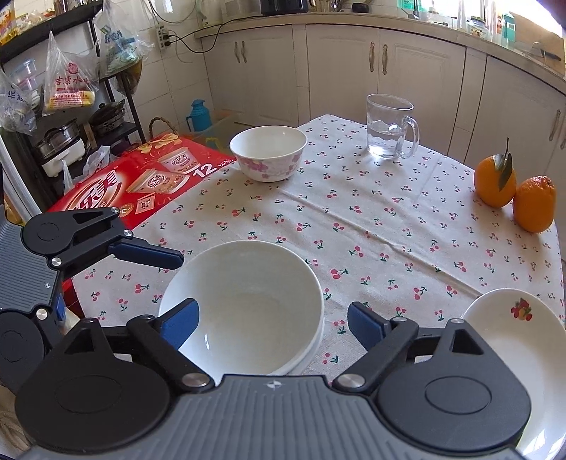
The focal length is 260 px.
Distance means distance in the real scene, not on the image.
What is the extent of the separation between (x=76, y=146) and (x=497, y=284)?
1409mm

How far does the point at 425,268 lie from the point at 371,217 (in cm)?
9.5

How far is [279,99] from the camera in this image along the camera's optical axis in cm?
136.1

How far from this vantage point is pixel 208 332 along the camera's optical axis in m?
0.169

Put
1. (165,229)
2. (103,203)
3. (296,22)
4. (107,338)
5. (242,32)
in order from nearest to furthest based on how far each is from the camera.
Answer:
(107,338) < (165,229) < (103,203) < (296,22) < (242,32)

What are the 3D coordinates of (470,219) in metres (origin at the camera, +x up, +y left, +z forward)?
(0.033, -0.277, 0.296)

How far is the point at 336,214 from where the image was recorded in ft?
1.038

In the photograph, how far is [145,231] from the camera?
1.066ft

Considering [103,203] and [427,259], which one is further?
[103,203]

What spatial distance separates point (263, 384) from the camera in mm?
54

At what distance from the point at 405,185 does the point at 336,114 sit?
1020 mm

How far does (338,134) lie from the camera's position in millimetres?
471

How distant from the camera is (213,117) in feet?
5.307

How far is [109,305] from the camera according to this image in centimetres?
24.8

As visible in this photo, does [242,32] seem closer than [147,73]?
Yes

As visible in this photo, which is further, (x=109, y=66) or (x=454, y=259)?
(x=109, y=66)

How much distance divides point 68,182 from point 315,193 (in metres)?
1.072

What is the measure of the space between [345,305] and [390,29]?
111.3 centimetres

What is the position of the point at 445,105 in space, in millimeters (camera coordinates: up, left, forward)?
(555, -696, 795)

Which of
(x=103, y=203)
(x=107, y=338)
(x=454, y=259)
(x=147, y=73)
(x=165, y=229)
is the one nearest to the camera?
(x=107, y=338)

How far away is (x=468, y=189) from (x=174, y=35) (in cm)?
172.8

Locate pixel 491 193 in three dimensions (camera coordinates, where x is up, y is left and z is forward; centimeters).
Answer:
(7.3, -32.5, 29.0)

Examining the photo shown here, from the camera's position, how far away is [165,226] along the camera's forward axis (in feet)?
1.081
